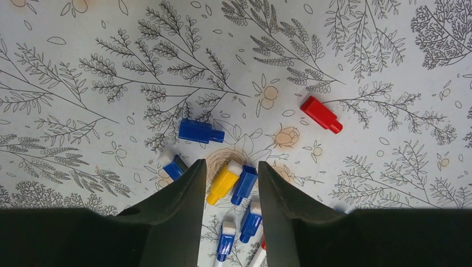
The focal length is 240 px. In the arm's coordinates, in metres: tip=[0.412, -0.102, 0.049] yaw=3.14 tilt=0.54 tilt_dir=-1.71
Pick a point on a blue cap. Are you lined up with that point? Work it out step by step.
Blue cap: pixel (248, 177)
Going straight down, the gripper lands at: (230, 141)
Gap right in the picture ≈ 0.013 m
Gap up in the picture ≈ -0.026 m
Picture right, in the arm's axes = (cos(yaw), sin(yaw)) = (cos(3.14), sin(3.14)) = (-1.000, 0.002)
Picture up, in the arm's axes = (-sin(yaw), cos(yaw)) = (-0.002, -1.000)
Move = gap right · picture right + gap up · picture up = 0.013 · (-1.000, 0.002) + (-0.026) · (-0.002, -1.000) = (-0.013, 0.026) m
Target = tip + move = (0.412, -0.102) + (-0.013, 0.026) = (0.399, -0.076) m
Length of the move = √((-0.013)² + 0.026²) = 0.029 m
Lined up (within 0.02 m)? 0.029 ≥ 0.02, so no
